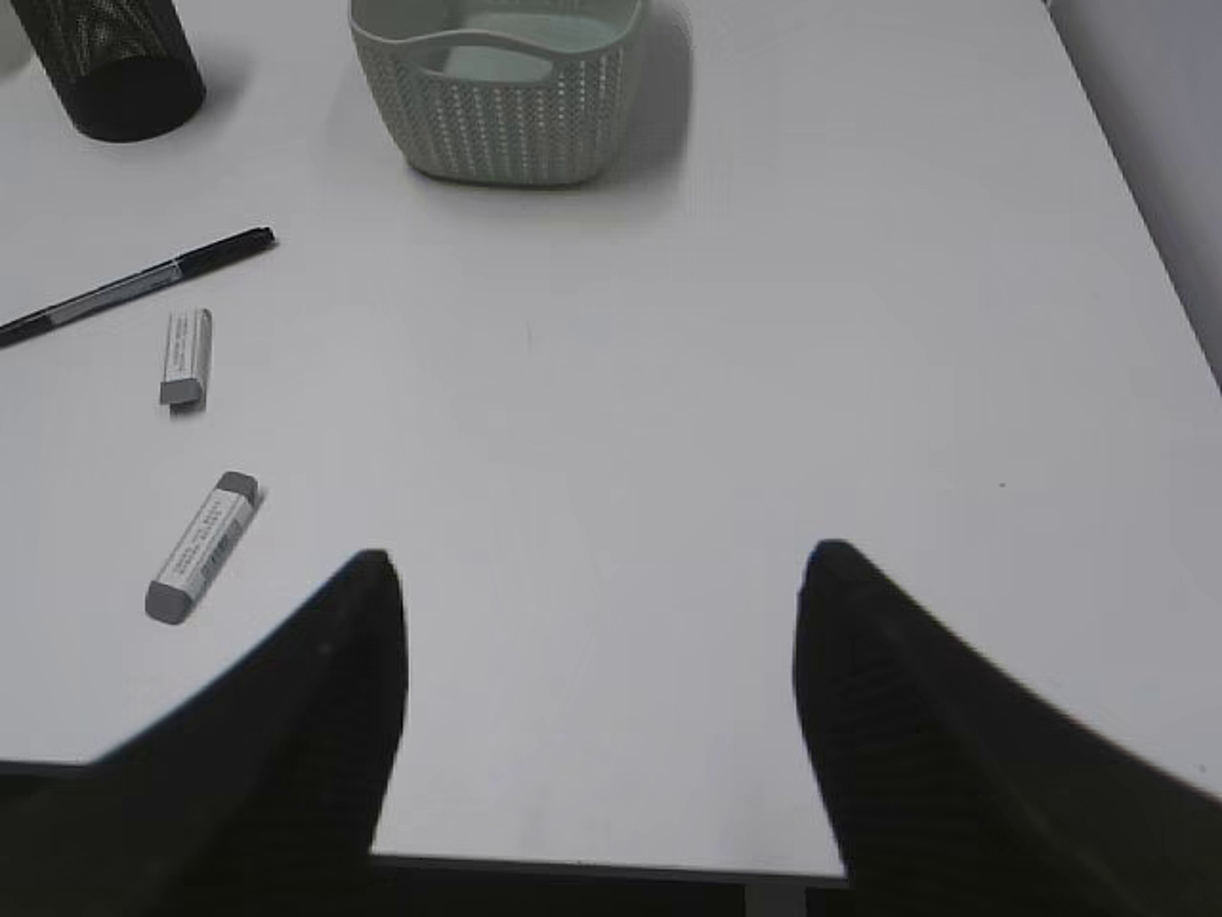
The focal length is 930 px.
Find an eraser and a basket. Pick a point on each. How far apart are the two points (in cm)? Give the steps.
Eraser: at (188, 335), depth ~ 44.7 cm
Basket: at (493, 90), depth ~ 46.6 cm
Gap in the image plane ~ 18.8 cm
Depth gap = 46.6 - 44.7 = 1.9 cm
Distance = sqrt(gap in the image plane**2 + depth gap**2) = sqrt(18.8**2 + 1.9**2) = 18.9 cm
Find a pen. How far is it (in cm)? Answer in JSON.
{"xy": [249, 243], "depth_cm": 49.0}
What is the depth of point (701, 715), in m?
0.347
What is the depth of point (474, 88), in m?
0.467
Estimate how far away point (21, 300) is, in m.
0.472
